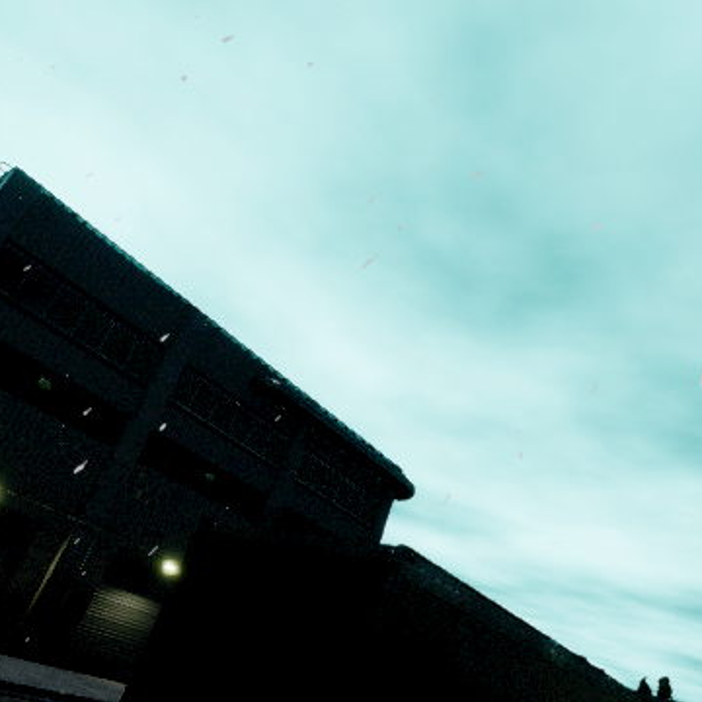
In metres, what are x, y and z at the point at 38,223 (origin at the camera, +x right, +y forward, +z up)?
(-11.25, 24.13, 4.47)

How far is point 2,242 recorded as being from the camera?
75.5 feet

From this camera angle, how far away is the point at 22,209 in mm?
23585

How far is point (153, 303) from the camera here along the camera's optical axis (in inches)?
1068

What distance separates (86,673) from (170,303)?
15120mm

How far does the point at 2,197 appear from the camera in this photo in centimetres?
2317

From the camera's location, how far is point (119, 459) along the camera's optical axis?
2512 centimetres

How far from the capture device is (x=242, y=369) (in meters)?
30.2

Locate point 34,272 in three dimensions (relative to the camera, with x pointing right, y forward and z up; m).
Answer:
(-11.39, 23.96, 2.70)

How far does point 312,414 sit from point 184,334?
24.5ft

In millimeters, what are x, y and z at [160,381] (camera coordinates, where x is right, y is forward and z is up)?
(-7851, 26766, -1417)

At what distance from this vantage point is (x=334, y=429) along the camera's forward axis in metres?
32.3

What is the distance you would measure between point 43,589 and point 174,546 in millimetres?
5343

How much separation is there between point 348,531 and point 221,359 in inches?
485

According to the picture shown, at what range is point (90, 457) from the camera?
80.4 feet

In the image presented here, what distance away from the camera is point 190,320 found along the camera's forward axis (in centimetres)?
2810
